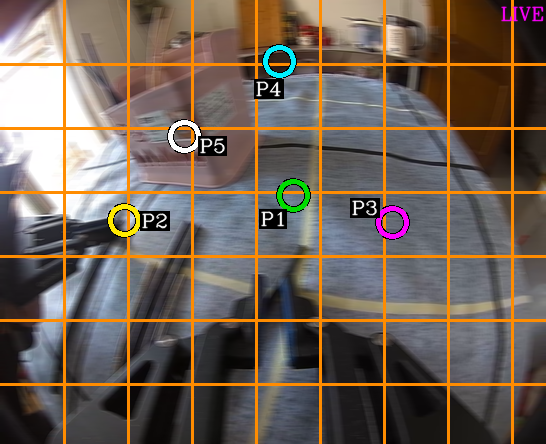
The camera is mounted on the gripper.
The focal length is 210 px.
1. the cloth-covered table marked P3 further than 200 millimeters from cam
No.
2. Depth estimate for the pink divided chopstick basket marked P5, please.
157 millimeters.
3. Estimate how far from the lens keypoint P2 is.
193 millimeters.
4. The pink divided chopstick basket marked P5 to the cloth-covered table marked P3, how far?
182 millimeters.
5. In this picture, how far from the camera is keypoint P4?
1066 millimeters.
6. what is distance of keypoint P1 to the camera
169 millimeters.
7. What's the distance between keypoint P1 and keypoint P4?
1405 millimeters.
